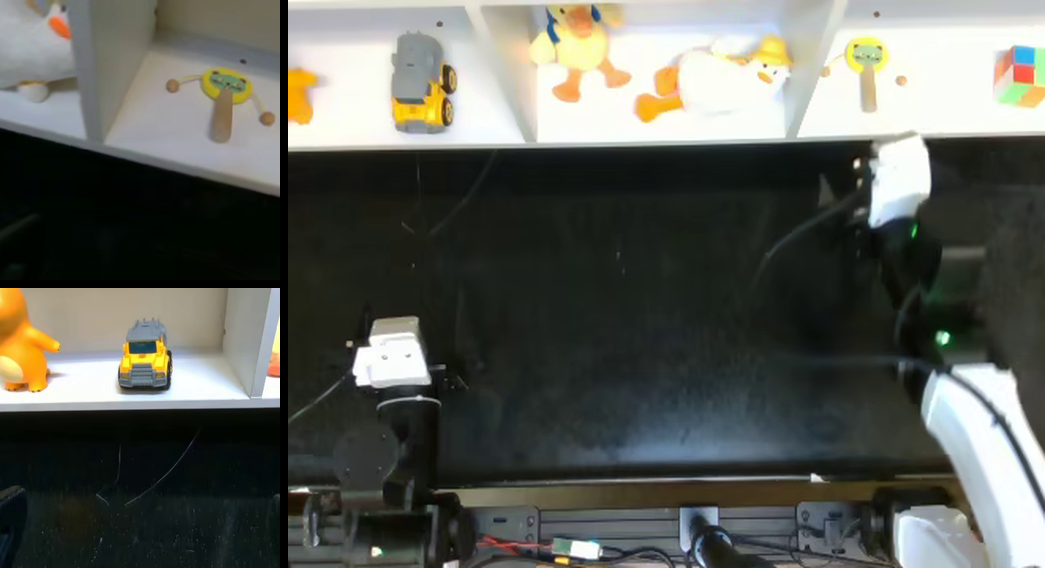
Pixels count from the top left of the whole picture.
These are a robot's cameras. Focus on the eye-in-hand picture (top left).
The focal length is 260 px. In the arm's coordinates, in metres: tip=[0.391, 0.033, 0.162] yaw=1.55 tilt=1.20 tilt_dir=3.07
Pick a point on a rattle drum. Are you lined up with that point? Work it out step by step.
Rattle drum: pixel (223, 98)
Spot straight below the gripper: (156, 264)
Offset right in the picture ≈ 0.054 m
Offset up in the picture ≈ 0.143 m
Picture right, in the arm's axes = (cos(yaw), sin(yaw)) = (cos(1.55), sin(1.55)) = (0.021, 1.000)
Picture up, in the arm's axes = (-sin(yaw), cos(yaw)) = (-1.000, 0.021)
Move = offset right × picture right + offset up × picture up = 0.054 × (0.021, 1.000) + 0.143 × (-1.000, 0.021) = (-0.142, 0.057) m
Target = tip + move = (0.391, 0.033) + (-0.142, 0.057) = (0.249, 0.090) m
Length of the move = √((-0.142)² + 0.057²) = 0.153 m
Lined up (within 0.02 m)? 0.153 ≥ 0.02, so no
